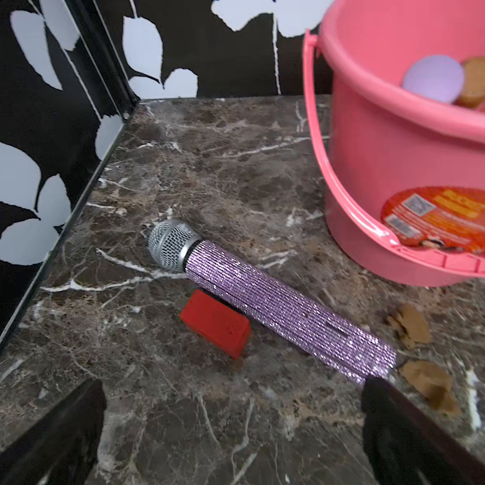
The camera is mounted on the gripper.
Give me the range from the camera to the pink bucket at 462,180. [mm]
~142 mm

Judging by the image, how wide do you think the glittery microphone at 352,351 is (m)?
~0.036 m

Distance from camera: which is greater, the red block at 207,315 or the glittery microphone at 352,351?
The red block

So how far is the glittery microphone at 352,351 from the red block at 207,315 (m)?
~0.117 m

